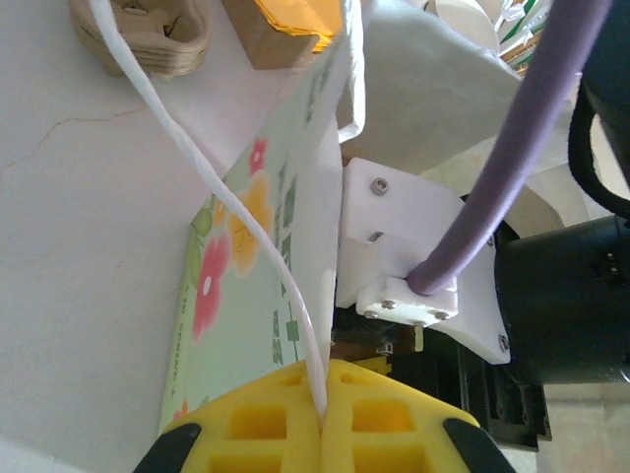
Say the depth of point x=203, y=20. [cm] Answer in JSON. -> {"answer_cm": 33.1}
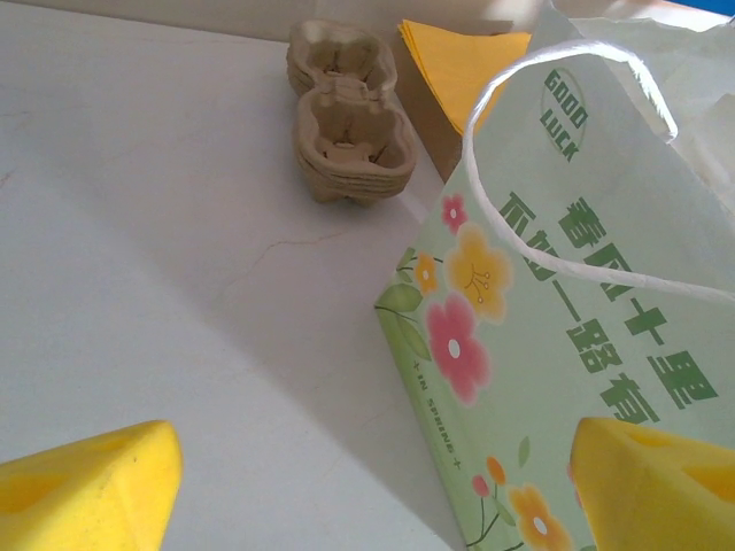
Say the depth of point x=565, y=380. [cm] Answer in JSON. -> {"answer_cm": 20.6}
